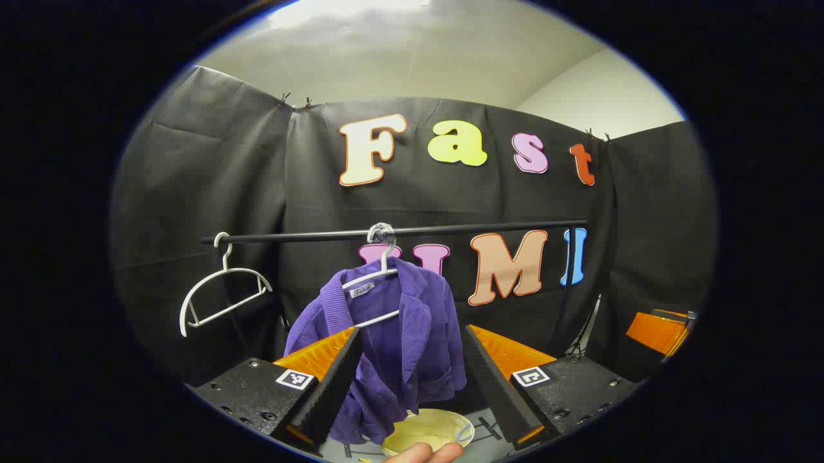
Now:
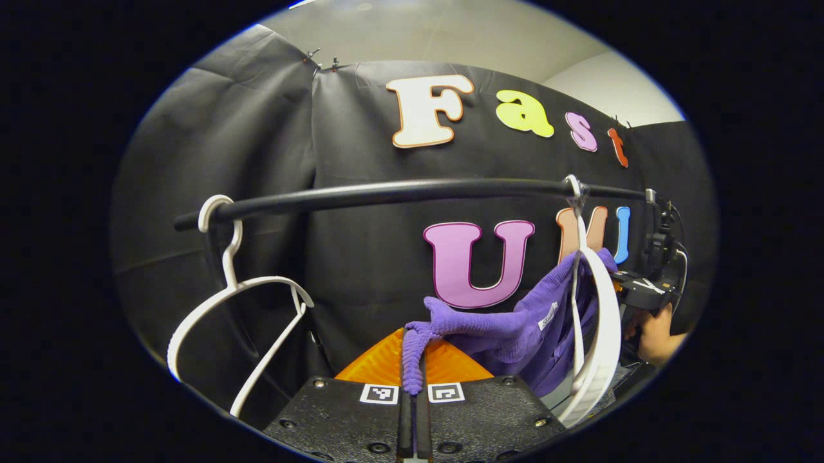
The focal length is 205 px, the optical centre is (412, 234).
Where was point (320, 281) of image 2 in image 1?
[287, 280]
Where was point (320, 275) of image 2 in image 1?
[287, 275]
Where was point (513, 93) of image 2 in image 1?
[451, 123]
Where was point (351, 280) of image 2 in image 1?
[307, 280]
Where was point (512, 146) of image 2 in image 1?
[438, 179]
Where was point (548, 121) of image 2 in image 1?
[483, 149]
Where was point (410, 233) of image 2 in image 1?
[350, 248]
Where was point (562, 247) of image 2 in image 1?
[479, 268]
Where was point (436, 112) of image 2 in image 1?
[373, 154]
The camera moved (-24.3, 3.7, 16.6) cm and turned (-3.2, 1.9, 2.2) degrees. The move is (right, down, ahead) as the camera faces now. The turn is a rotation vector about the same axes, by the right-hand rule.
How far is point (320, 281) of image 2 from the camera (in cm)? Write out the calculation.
Match in image 1: (287, 280)
Lens distortion: too large to triangulate
Depth: about 48.0 cm
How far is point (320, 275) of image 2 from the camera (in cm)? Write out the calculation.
Match in image 1: (287, 275)
Lens distortion: too large to triangulate
Depth: about 48.0 cm
